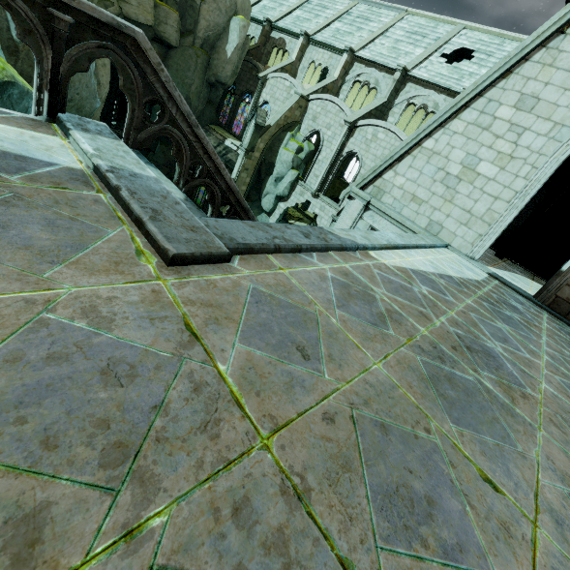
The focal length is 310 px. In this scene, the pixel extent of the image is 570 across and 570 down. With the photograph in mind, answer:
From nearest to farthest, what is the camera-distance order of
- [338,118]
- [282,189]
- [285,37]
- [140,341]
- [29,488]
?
[29,488] → [140,341] → [338,118] → [282,189] → [285,37]

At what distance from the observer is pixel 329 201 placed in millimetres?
26725

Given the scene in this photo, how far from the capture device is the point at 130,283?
75.1 inches

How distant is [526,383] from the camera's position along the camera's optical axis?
134 inches

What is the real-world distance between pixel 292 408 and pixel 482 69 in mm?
31823

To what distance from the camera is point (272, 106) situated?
98.7ft

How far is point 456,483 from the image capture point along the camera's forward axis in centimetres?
178

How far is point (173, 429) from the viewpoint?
1.32 meters

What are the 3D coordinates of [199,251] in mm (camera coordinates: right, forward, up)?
(-656, 2377, 264)

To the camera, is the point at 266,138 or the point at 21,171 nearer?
the point at 21,171

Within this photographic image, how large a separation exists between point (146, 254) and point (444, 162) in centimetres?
940

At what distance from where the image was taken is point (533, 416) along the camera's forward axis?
2.85 m

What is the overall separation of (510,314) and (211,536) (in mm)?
6388

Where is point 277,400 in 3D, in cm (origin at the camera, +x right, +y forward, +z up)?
(-4, 169, -62)

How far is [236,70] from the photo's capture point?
29.9 m

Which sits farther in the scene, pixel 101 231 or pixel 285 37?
pixel 285 37

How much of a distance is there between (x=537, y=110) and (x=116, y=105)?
171 ft

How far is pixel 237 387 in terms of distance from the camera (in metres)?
1.64

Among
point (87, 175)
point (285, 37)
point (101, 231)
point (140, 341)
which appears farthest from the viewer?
point (285, 37)

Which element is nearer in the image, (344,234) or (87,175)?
(87,175)

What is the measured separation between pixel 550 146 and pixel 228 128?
33.0 meters

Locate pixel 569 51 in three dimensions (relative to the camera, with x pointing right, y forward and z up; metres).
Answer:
(6.63, 7.07, 5.45)

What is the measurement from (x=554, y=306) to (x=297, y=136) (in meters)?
25.6
